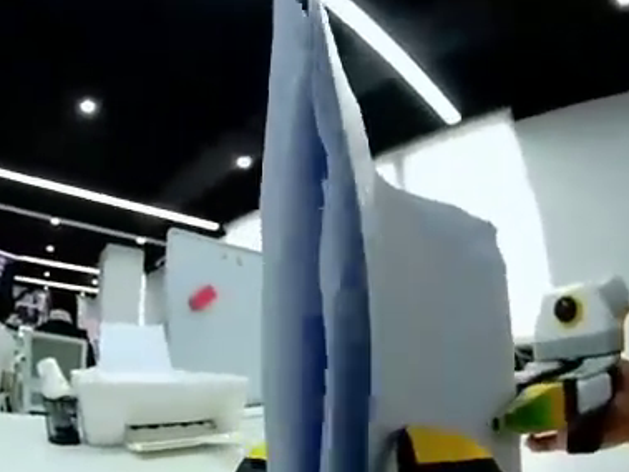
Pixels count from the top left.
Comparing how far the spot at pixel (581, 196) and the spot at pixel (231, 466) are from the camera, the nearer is the spot at pixel (231, 466).
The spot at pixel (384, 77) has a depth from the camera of 246 cm.
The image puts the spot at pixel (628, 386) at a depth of 17 cm.
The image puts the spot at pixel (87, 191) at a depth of 338 cm.
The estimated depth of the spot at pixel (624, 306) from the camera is 20 cm.
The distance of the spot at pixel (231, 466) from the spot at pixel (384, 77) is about 262 cm.
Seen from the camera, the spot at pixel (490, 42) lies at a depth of 202 cm.
